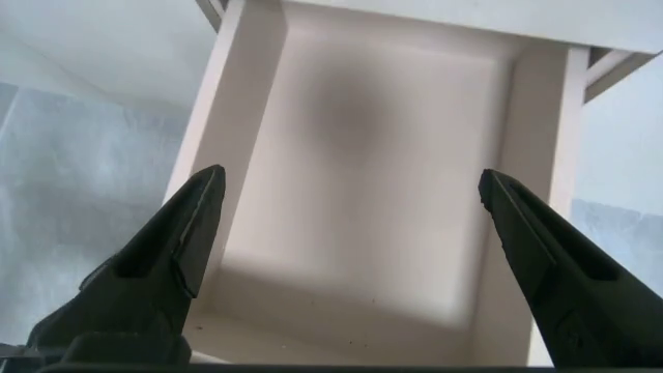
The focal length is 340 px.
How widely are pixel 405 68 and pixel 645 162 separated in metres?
0.324

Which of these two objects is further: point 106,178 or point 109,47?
point 106,178

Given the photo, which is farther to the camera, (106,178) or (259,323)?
(106,178)

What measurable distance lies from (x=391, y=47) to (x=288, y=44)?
13.4cm

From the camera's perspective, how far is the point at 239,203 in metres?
0.433

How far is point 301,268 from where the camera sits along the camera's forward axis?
41.4 cm

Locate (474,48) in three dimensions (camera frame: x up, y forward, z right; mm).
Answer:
(170, 417, 179)

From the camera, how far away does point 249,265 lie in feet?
1.390

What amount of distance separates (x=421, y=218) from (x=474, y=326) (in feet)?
0.433

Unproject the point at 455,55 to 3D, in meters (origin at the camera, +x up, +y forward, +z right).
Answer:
(0.166, 0.432, 0.160)

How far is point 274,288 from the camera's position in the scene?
0.415 meters

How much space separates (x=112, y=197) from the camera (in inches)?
33.47

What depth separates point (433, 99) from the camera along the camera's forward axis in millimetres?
425

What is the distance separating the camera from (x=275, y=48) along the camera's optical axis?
415mm

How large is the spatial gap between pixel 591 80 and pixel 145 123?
891mm

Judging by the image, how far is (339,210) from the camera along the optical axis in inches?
16.32

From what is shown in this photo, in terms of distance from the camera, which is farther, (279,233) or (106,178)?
(106,178)

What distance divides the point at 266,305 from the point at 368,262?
0.135 meters

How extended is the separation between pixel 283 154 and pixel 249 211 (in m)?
0.084

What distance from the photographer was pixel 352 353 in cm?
39.4

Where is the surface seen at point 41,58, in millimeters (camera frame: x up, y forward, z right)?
(194, 515, -441)
